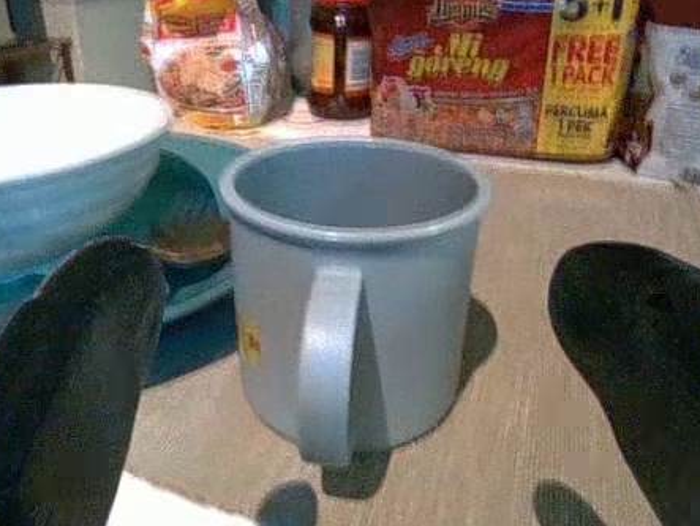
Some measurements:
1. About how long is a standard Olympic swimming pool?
50 metres
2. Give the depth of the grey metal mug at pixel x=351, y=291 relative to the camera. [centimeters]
15.9
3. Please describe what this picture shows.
A grey-blue mug stands on a tan surface between two dark gripper fingers, with a bowl and plate to the left and food packages behind.
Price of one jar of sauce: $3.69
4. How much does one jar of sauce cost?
One jar of sauce costs $3.69.
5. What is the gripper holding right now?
Nothing
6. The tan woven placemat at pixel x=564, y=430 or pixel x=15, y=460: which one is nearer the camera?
pixel x=15, y=460
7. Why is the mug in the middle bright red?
The mug isn't red; it is a greyish blue.
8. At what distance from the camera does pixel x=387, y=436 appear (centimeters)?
19.5
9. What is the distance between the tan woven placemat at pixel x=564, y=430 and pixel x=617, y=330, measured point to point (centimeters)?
13.4
